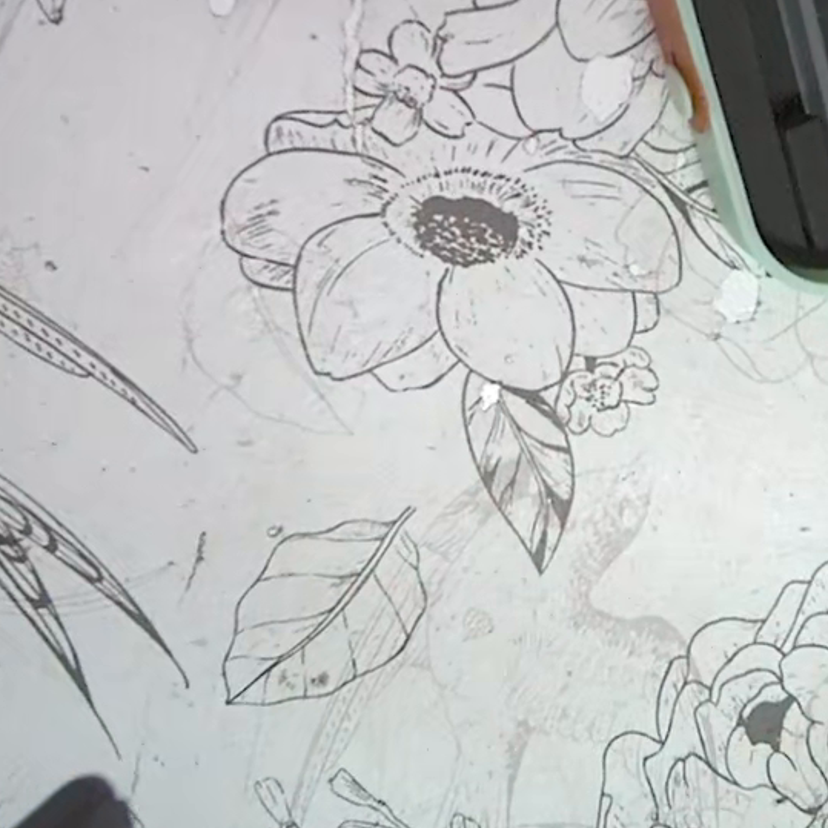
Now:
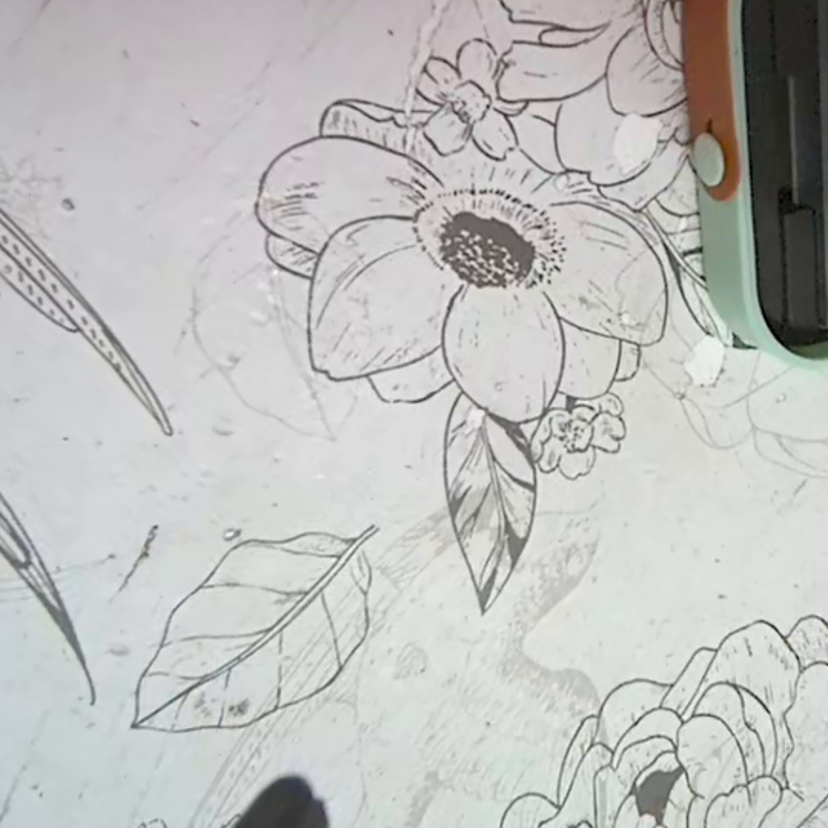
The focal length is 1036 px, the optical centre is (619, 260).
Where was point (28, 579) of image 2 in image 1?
[104, 591]
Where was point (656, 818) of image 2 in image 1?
[772, 745]
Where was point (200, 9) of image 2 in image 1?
[122, 60]
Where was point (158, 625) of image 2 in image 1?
[229, 617]
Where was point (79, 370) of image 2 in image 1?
[100, 410]
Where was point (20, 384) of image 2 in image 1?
[53, 430]
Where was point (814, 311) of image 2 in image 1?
out of view
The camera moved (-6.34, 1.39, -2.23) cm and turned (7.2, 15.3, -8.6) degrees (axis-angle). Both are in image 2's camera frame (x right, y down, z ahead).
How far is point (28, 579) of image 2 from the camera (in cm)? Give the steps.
Match in image 1: (104, 591)
Lens distortion: small, but non-square pixels can throw off triangulation
Depth by eye ≈ 20.4 cm
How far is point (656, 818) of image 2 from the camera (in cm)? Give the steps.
Match in image 1: (772, 745)
Lens distortion: small, but non-square pixels can throw off triangulation
Depth by eye ≈ 28.6 cm
